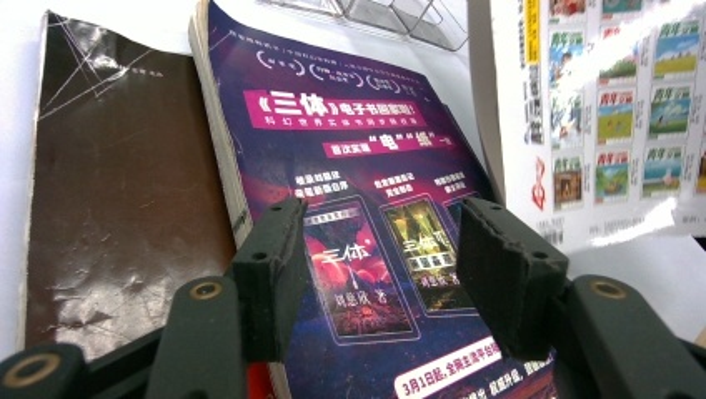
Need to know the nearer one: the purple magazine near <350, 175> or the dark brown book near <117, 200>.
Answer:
Pretty sure it's the dark brown book.
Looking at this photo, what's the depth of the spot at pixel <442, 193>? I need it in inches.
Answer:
The camera is 8.4 in from the spot at pixel <442, 193>.
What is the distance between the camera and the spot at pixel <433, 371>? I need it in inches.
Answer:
It's about 5.6 in away.
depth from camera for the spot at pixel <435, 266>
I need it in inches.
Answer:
Depth: 6.9 in.
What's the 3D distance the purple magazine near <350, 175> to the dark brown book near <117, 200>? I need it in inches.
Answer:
It's about 4.0 in.
